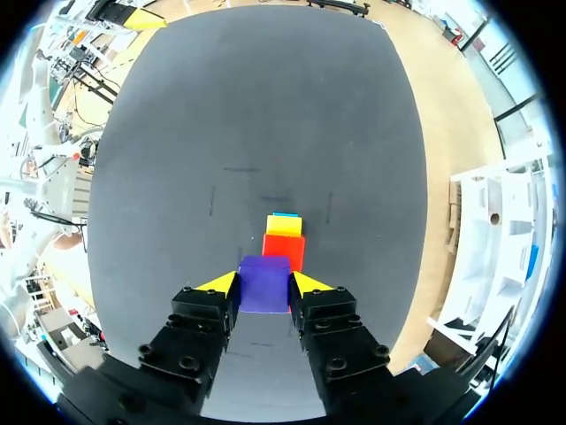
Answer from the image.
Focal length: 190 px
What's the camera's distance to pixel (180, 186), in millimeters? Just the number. 261
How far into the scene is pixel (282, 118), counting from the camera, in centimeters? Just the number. 25.7
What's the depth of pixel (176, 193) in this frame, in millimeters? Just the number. 261
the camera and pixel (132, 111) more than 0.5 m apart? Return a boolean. false
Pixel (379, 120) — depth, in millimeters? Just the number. 248
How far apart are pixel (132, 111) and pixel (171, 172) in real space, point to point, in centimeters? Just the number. 20.6
